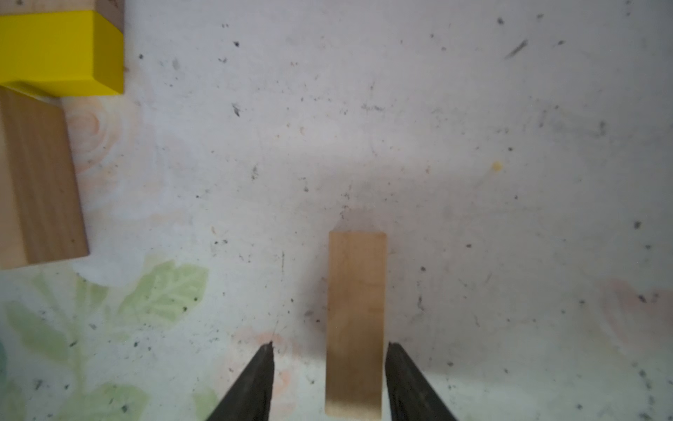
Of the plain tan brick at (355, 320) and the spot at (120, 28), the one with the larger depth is the spot at (120, 28).
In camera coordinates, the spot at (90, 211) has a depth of 5.0 inches.
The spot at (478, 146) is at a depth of 4.3 inches.
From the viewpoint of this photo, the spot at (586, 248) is 4.2 inches away.
